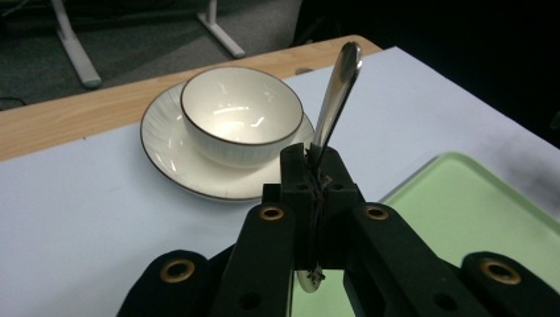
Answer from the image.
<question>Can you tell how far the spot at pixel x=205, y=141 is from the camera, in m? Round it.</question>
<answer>The camera is 0.24 m from the spot at pixel x=205, y=141.</answer>
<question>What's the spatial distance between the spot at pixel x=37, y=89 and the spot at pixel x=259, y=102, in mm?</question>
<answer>I'd say 1304 mm.</answer>
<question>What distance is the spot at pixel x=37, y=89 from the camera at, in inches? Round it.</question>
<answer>I'd estimate 46 in.</answer>
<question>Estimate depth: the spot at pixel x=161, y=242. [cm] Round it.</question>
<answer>Roughly 24 cm.</answer>
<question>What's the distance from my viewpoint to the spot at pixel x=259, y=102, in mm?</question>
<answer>311 mm.</answer>
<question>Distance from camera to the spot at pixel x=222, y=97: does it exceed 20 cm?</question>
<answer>yes</answer>
